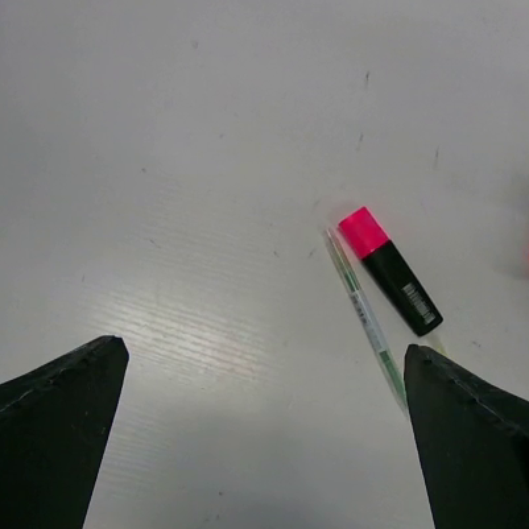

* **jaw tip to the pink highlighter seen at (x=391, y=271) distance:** 24.6 centimetres
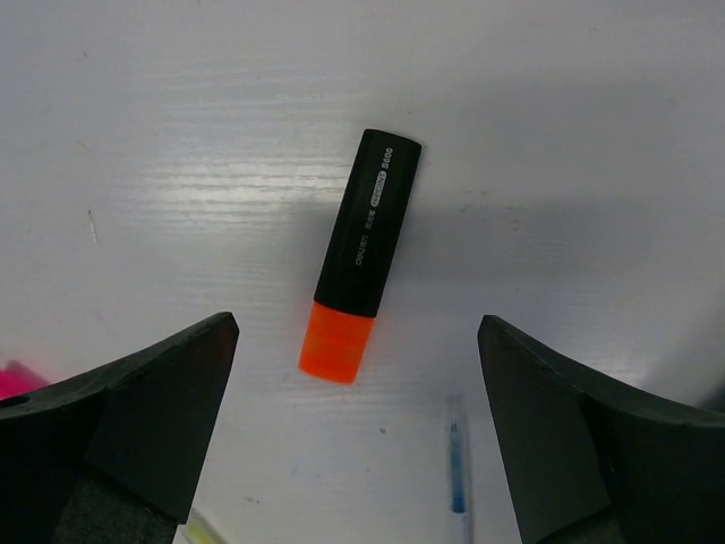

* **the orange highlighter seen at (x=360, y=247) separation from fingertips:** 4.1 centimetres
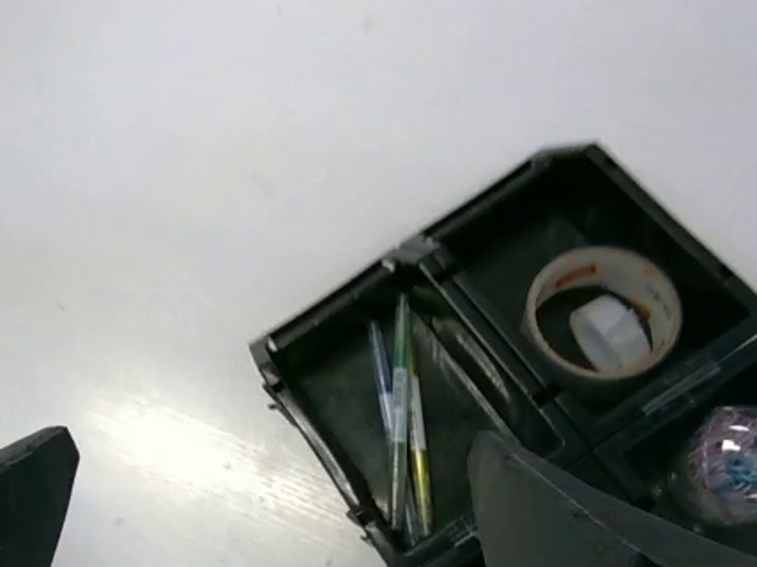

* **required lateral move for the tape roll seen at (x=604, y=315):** Right
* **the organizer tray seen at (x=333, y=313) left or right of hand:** Right
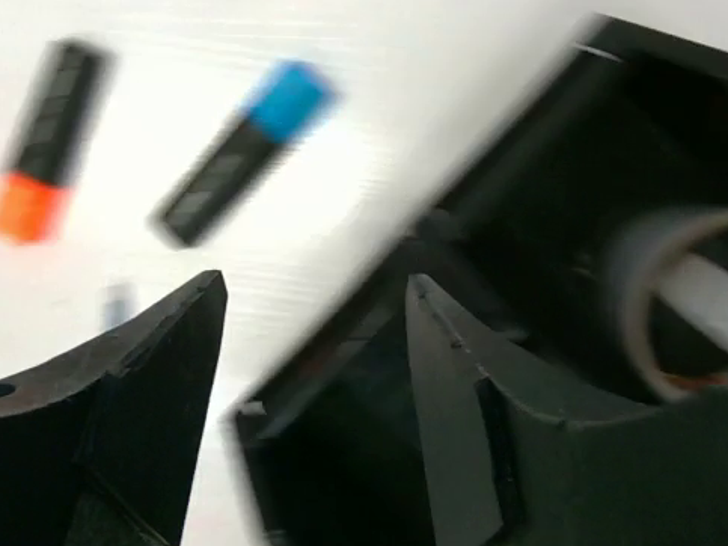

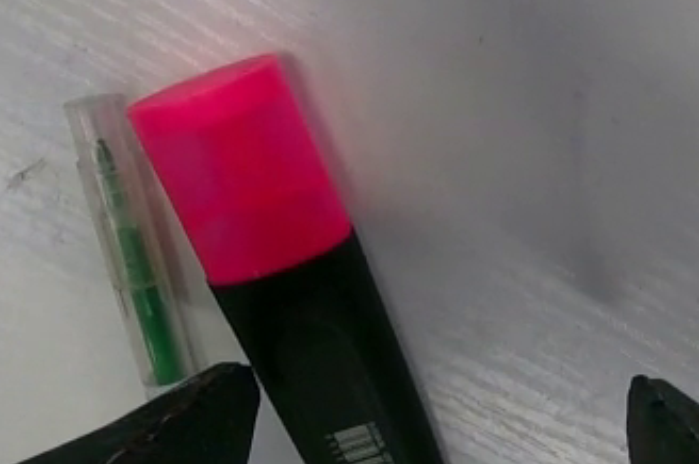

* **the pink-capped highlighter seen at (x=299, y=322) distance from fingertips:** 2.7 centimetres
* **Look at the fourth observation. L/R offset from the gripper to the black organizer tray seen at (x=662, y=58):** Right 12.1 centimetres
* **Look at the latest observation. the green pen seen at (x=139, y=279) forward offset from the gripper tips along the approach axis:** 1.8 centimetres
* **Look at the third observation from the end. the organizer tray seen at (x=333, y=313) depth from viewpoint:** 44.8 centimetres
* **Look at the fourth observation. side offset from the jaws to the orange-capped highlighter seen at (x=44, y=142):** Left 14.1 centimetres
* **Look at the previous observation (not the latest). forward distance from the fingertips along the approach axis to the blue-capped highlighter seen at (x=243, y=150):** 12.0 centimetres
